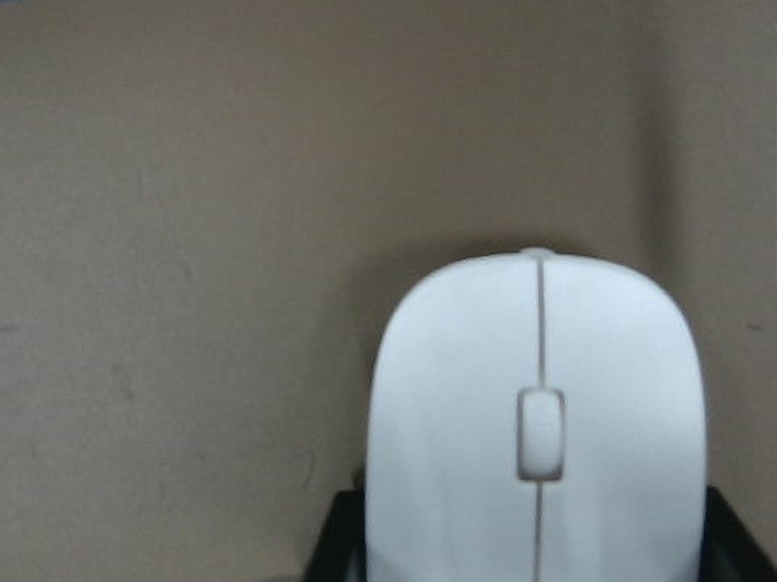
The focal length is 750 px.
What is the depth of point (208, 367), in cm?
14.4
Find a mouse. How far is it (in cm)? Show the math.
Position in the image: (536, 470)
Edge pixels: (369, 445), (704, 445)
Size in the image = 704 - 369 = 335 px
Real size ≈ 5.7 cm
Distance = focal length * real size / size in the image = 750 * 5.7 / 335 = 12.8 cm
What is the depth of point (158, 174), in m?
0.133
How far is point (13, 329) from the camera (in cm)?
14.1
